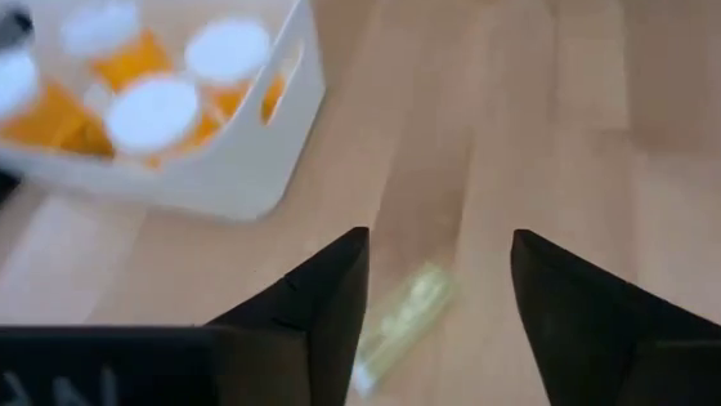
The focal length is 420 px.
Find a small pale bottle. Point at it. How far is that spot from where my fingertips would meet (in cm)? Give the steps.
Where the fingertips would meet: pixel (442, 251), depth ≈ 11.0 cm
Small pale bottle: pixel (401, 309), depth ≈ 21.1 cm
Forward = object depth - fingertip depth = 21.1 - 11.0 = 10.1 cm
Right of the fingertips ≈ -1.2 cm
Down from the fingertips ≈ 4.8 cm
Straight-line distance = sqrt(forward^2 + right^2 + down^2) = sqrt(10.1^2 + (-1.2)^2 + 4.8^2) = 11.2 cm
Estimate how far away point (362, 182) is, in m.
0.252
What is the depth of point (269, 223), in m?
0.242
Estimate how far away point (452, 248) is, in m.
0.225
